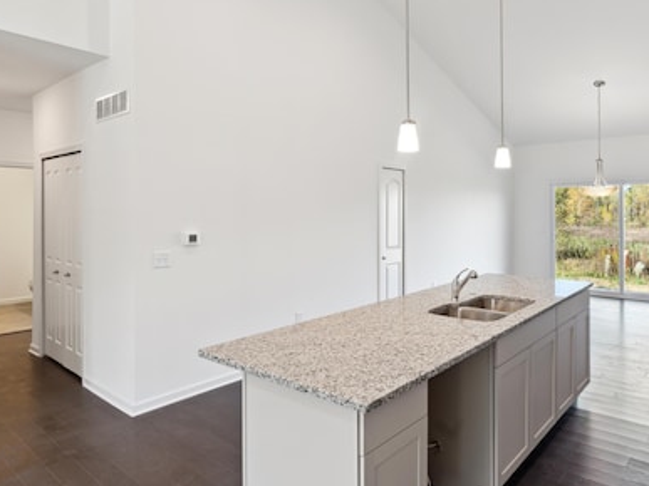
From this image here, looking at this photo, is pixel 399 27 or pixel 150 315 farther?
pixel 399 27

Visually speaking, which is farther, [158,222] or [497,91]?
[497,91]

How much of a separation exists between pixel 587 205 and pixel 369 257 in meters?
4.75

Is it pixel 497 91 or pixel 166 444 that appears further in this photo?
pixel 497 91

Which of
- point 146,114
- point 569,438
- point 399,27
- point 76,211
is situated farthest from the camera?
point 399,27

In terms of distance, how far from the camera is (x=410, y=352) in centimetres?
196

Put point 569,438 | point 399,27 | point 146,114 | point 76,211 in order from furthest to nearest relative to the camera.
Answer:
point 399,27 → point 76,211 → point 146,114 → point 569,438

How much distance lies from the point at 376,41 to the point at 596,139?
4544mm

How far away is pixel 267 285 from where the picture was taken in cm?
454

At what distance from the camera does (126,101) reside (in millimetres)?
3761

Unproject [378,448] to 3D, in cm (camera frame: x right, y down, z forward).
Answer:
(19, 68, 158)

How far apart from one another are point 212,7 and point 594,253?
7039 mm

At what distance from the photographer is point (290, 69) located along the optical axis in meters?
4.67

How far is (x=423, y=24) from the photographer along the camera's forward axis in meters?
5.92

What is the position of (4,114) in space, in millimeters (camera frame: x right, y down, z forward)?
(-3627, -1493, 6307)

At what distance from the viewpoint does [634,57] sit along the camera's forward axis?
5.30 meters

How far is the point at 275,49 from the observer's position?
455 centimetres

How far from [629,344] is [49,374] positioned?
5.82 metres

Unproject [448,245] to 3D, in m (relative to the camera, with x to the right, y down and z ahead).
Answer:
(1.86, 0.04, 6.88)

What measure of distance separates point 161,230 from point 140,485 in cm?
177

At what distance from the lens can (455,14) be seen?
18.2 ft

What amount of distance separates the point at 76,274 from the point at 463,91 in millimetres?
5564

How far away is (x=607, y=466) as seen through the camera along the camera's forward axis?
100 inches
